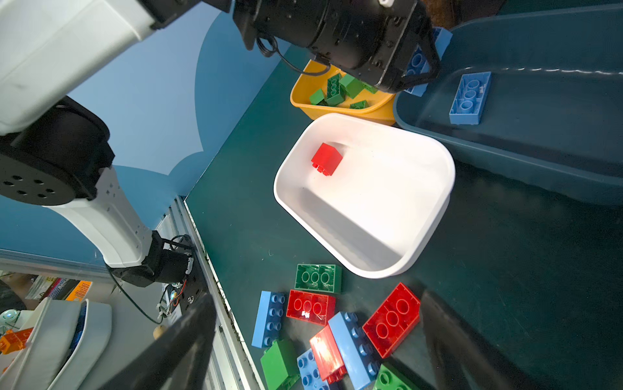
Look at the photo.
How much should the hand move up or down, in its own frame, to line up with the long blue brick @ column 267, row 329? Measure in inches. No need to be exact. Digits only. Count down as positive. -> 9
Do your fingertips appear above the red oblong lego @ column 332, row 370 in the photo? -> yes
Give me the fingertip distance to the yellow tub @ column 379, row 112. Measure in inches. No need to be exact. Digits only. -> 11
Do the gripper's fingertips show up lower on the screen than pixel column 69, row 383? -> no
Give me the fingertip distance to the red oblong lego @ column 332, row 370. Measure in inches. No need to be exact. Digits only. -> 8
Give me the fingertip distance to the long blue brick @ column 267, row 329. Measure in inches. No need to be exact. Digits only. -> 10
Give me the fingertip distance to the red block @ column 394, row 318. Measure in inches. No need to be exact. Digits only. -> 7
